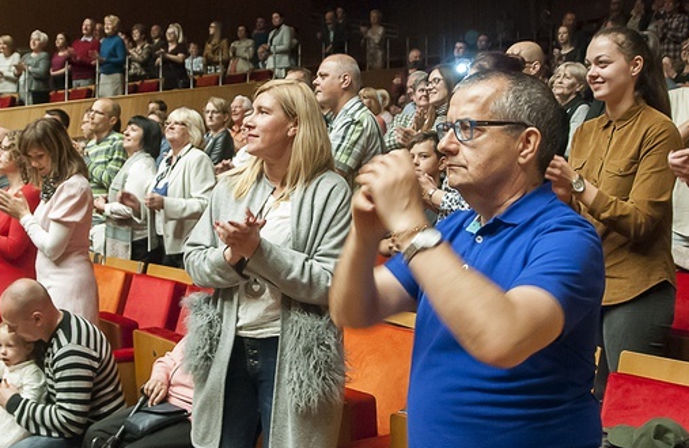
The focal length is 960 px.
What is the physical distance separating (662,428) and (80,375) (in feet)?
5.21

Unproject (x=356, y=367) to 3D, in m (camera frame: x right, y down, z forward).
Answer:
(0.03, 0.40, 2.70)

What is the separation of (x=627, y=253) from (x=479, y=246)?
3.38ft

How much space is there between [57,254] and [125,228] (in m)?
1.58

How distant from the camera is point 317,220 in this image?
2.03 meters

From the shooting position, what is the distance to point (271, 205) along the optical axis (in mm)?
2097

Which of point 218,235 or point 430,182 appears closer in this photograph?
point 218,235

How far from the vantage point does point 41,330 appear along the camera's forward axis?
269cm

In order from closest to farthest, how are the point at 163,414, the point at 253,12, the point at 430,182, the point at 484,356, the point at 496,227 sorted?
the point at 484,356
the point at 496,227
the point at 163,414
the point at 430,182
the point at 253,12

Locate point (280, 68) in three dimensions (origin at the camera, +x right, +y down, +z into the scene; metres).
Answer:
(-0.73, -1.77, 10.95)

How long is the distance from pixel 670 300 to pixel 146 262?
9.91 ft

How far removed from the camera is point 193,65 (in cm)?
1110

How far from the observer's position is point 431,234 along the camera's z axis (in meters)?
1.12

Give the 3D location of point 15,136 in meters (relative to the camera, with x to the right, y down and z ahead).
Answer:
(-1.24, -0.33, 3.64)

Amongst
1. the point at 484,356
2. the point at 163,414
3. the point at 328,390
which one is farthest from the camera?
the point at 163,414

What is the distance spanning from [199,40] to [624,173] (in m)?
12.4

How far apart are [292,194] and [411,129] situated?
6.15ft

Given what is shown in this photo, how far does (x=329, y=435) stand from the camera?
2.04m

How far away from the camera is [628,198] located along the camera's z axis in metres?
2.18

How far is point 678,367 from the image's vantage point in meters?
2.01

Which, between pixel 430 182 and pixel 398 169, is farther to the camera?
pixel 430 182

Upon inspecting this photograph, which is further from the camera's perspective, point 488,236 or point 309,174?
point 309,174

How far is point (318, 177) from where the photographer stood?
2.08m
